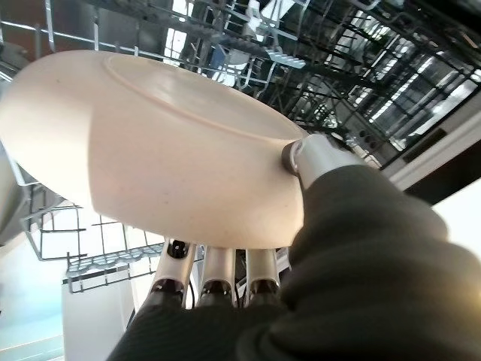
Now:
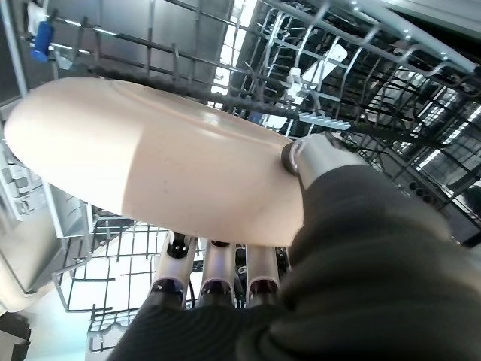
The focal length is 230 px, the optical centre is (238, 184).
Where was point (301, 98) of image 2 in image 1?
[261, 36]
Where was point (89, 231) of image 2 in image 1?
hidden
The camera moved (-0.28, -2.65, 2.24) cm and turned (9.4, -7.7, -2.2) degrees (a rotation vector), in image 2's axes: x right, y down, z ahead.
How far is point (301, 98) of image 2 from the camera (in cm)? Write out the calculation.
Same point in image 1: (261, 36)
Lens distortion: small
Corrected for the turn = (261, 36) rotated by (-9.4, 7.7, 2.2) degrees = (294, 83)
Disparity in y = 83 - 98 = -15 px
Pixels from centre = 83 - 184 = -101 px
Depth = (focal length * move down - pixels from centre * move ahead) / disparity = (230 * (-2.65) - (-101) * 2.24) / (-15) = (-609.5 - (-226.24)) / (-15) = -383.26 / (-15) = 25.6 cm
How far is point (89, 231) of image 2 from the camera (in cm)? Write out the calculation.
Same point in image 1: hidden, so can't triangulate
Depth ≈ 28.7 cm
